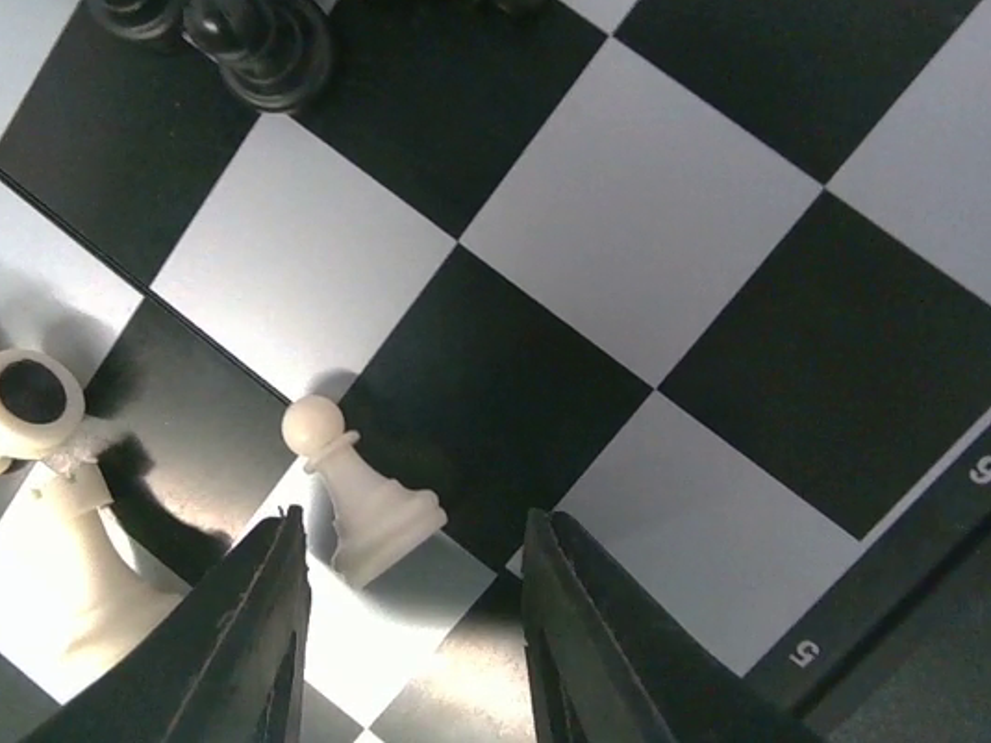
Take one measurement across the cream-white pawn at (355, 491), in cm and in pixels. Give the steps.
True span ≈ 2.4 cm
Edges: (291, 407), (404, 556)
Span in the image = √((404 − 291)² + (556 − 407)²) = 187 px
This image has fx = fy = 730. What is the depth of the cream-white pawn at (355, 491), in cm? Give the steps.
Distance = focal length × true span / span in the image = 730 × 2.4 / 187 = 9.4 cm
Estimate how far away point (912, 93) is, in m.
0.08
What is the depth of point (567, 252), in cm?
9.2
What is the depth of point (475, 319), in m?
0.10
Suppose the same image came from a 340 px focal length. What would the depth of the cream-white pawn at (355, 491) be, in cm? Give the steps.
Distance = focal length × true span / span in the image = 340 × 2.4 / 187 = 4.4 cm
